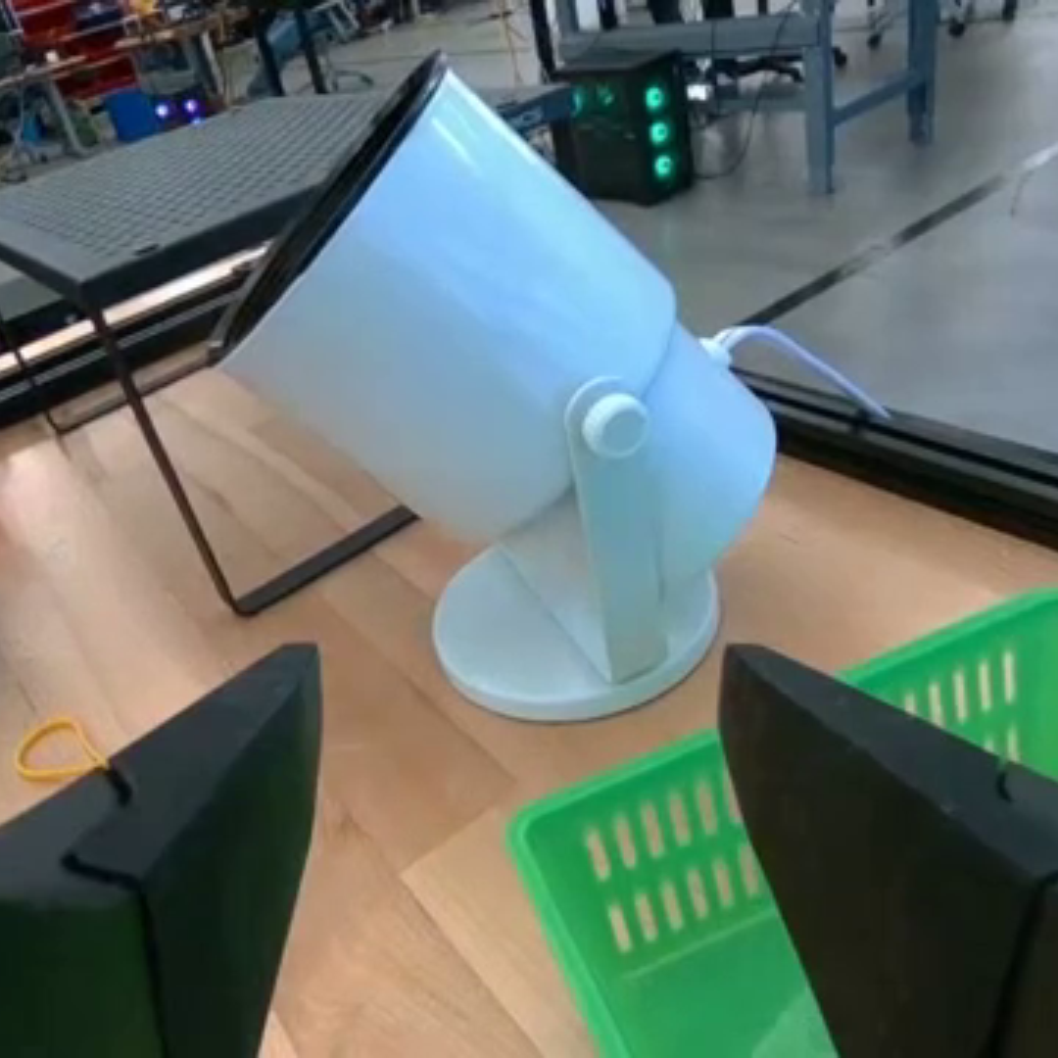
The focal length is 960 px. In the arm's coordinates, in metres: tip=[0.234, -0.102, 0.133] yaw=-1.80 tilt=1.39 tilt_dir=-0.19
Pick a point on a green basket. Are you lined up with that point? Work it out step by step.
Green basket: at (1044, 677)
Spot straight below the gripper: below the picture
Gap right in the picture ≈ 0.114 m
Gap up in the picture ≈ 0.098 m
Picture right, in the arm's axes = (cos(yaw), sin(yaw)) = (cos(-1.80), sin(-1.80)) = (-0.227, -0.974)
Picture up, in the arm's axes = (-sin(yaw), cos(yaw)) = (0.974, -0.227)
Move = gap right × picture right + gap up × picture up = 0.114 × (-0.227, -0.974) + 0.098 × (0.974, -0.227) = (0.070, -0.133) m
Target = tip + move = (0.234, -0.102) + (0.070, -0.133) = (0.304, -0.235) m
Length of the move = √(0.070² + (-0.133)²) = 0.150 m
Lined up (within 0.02 m)? 0.150 ≥ 0.02, so no
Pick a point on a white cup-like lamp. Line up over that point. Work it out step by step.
White cup-like lamp: at (456, 333)
Spot straight below the gripper: below the picture
Gap right in the picture ≈ -0.010 m
Gap up in the picture ≈ 0.143 m
Picture right, in the arm's axes = (cos(yaw), sin(yaw)) = (cos(-1.80), sin(-1.80)) = (-0.227, -0.974)
Picture up, in the arm's axes = (-sin(yaw), cos(yaw)) = (0.974, -0.227)
Move = gap right × picture right + gap up × picture up = -0.010 × (-0.227, -0.974) + 0.143 × (0.974, -0.227) = (0.142, -0.023) m
Target = tip + move = (0.234, -0.102) + (0.142, -0.023) = (0.376, -0.125) m
Length of the move = √(0.142² + (-0.023)²) = 0.144 m
Lined up before moving (within 0.02 m)? 0.144 ≥ 0.02, so no
